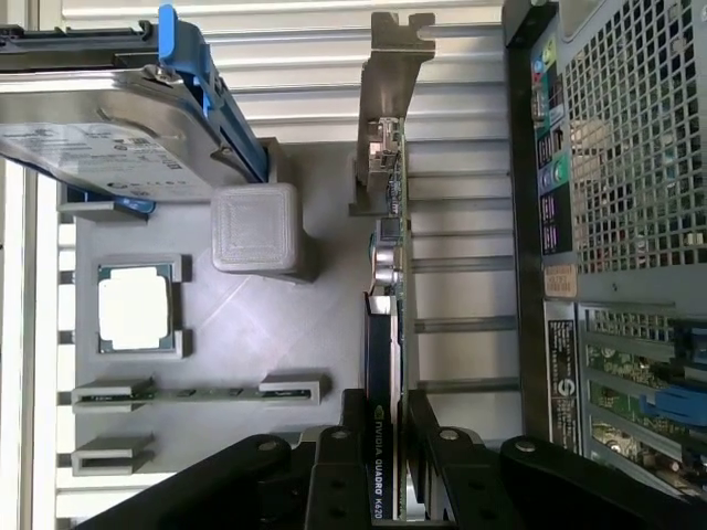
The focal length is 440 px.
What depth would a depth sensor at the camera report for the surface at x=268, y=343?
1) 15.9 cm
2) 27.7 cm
2)
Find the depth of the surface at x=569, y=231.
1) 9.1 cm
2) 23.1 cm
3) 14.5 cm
2)
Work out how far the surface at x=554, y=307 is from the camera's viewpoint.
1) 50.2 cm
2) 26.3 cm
2)
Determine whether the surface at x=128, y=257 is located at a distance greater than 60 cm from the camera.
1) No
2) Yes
1)
